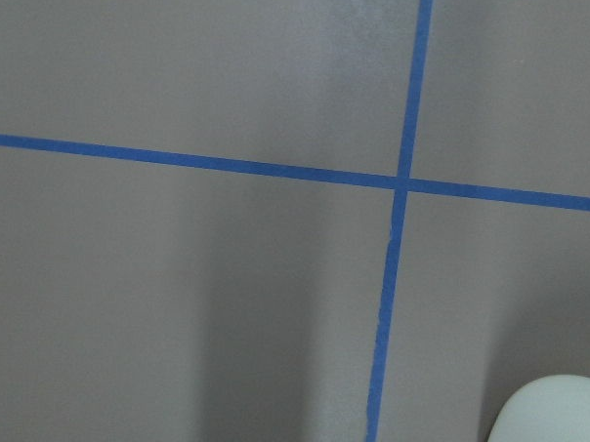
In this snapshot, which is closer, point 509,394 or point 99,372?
point 509,394

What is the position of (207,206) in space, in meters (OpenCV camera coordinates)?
(-0.072, -0.012, 0.370)

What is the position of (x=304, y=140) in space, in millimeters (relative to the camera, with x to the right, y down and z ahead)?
(7, -64, 363)

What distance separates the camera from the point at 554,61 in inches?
13.60

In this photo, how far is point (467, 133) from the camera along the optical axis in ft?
1.149

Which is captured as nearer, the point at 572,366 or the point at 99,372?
the point at 572,366

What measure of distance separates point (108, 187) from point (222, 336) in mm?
157

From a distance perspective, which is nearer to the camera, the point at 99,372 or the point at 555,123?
the point at 555,123

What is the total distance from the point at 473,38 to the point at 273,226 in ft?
0.704

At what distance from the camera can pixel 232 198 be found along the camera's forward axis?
36.8 cm

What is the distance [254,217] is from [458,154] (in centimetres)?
16.7

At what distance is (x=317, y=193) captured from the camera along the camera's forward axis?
361 millimetres

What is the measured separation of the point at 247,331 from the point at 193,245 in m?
0.082

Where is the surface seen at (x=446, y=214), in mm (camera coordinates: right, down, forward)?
(117, -5, 350)

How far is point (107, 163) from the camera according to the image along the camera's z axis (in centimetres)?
38.0

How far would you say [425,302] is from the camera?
0.349m

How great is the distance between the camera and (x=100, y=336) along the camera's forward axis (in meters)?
0.375

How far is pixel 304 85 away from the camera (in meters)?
0.365

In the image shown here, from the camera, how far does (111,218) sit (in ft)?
1.240

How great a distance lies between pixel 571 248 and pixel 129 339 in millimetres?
354
